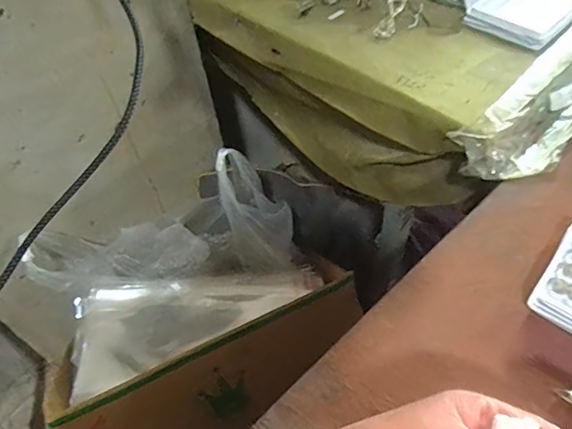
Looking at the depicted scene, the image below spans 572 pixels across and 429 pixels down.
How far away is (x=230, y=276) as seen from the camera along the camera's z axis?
742mm

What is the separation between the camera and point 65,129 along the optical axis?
2.093 ft

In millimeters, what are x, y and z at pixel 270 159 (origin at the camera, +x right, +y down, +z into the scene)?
(-43, -154, 1338)

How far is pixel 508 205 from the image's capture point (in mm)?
446

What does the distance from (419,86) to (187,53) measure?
0.400 m

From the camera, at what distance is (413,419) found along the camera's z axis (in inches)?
9.22

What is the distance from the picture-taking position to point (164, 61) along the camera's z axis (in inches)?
27.96

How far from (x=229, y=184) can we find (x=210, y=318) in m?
0.247

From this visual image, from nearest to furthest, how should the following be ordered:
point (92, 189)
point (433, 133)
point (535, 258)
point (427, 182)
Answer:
1. point (535, 258)
2. point (433, 133)
3. point (427, 182)
4. point (92, 189)

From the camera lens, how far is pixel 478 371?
1.145 feet

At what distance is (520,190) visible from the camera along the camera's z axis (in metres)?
0.455

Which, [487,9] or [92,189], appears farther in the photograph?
[92,189]

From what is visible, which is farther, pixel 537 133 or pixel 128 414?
pixel 128 414

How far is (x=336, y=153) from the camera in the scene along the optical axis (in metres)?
0.633

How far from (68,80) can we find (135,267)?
0.292 metres

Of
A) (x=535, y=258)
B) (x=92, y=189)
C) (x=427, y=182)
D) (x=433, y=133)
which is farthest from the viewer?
(x=92, y=189)

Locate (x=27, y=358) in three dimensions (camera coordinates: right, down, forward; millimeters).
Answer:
(-605, 338, 1117)

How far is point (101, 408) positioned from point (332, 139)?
0.440 meters

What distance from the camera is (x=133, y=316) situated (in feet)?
2.369

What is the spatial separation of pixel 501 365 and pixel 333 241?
24.45 inches

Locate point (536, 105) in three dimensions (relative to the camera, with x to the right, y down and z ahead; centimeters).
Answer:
(25.6, -11.1, 48.7)

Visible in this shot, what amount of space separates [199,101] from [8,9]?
1.046 ft

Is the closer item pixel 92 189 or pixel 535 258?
pixel 535 258
